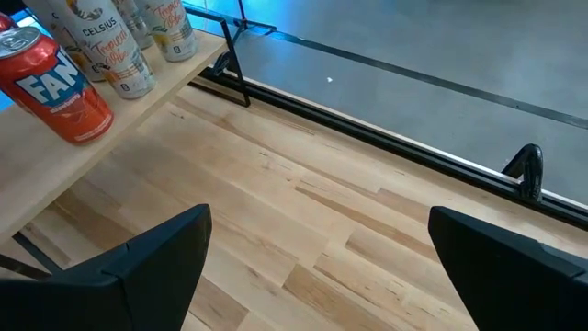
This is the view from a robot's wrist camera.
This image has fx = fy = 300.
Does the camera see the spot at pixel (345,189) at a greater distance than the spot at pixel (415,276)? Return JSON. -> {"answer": true}
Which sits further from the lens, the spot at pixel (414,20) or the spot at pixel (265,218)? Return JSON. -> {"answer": "spot at pixel (414,20)"}
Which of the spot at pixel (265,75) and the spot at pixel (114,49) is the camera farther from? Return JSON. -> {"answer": "spot at pixel (265,75)"}
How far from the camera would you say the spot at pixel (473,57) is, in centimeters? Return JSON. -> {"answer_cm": 195.1}
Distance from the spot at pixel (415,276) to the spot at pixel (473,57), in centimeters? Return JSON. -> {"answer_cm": 204.6}
